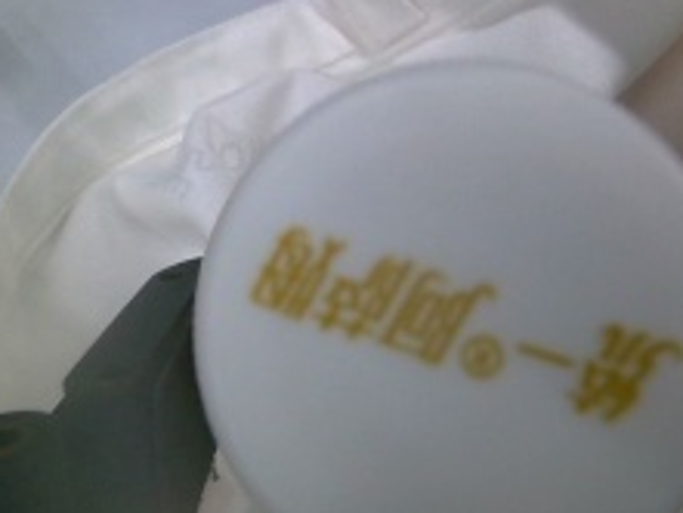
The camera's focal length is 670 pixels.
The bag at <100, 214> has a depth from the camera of 211mm.
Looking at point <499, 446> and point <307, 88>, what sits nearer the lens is point <499, 446>.
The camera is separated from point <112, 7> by 306mm.
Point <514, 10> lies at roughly 189mm from the camera.
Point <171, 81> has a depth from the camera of 228mm.
